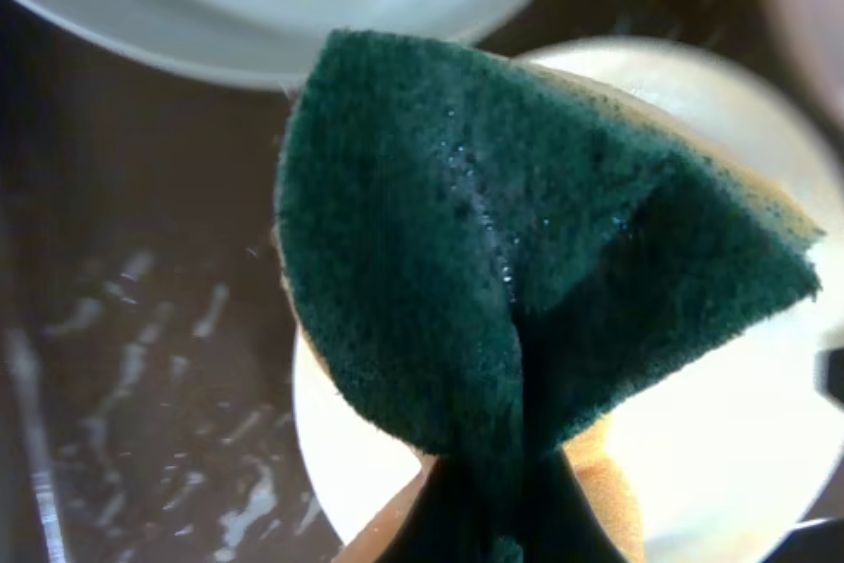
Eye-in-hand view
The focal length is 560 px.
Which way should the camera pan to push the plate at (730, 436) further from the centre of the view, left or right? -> left
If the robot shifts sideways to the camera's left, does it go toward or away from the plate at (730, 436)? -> away from
